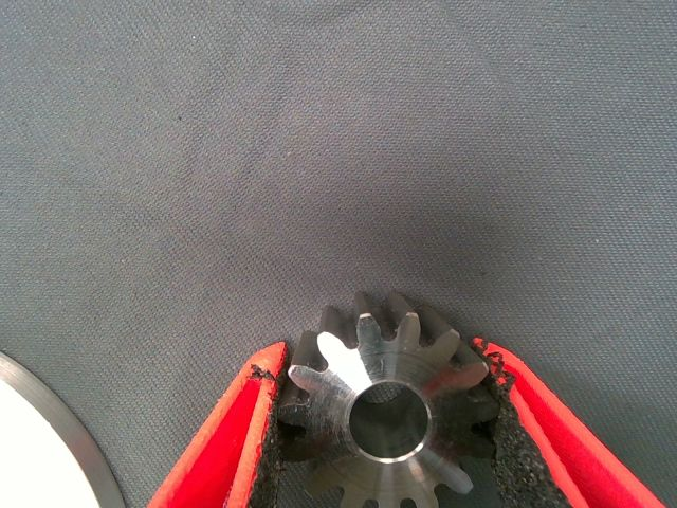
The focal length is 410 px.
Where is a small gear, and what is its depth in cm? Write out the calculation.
Pixel: (384, 407)
Edges: (281, 400), (493, 400)
Size in pixels = 493 - 281 = 212 px
True size ~ 4.1 cm
Depth = focal length * true size / size in pixels = 410 * 4.1 / 212 = 7.9 cm
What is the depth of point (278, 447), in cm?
7.7
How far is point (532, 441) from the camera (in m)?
0.067
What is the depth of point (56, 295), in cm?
9.6
